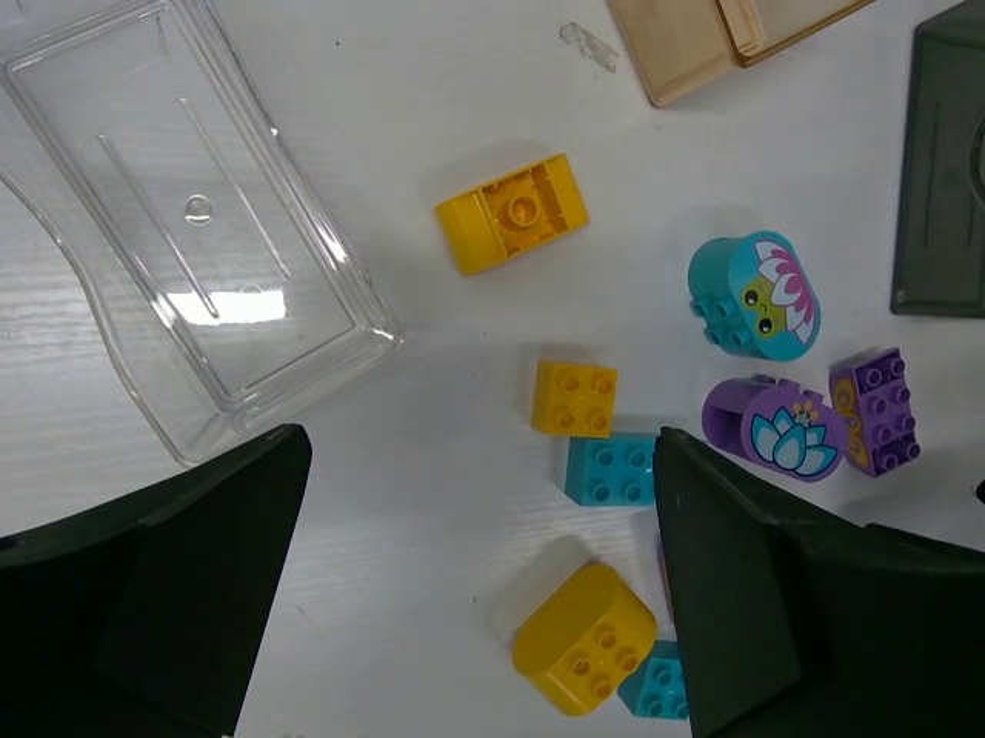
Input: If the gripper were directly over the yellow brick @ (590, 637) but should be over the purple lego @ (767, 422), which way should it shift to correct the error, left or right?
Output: right
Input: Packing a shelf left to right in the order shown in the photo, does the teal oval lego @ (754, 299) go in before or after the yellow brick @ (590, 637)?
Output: after
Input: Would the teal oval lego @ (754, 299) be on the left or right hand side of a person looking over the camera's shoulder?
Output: right
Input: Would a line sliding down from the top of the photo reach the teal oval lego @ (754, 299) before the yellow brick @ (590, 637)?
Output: yes
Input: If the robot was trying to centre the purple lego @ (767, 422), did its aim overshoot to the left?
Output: yes
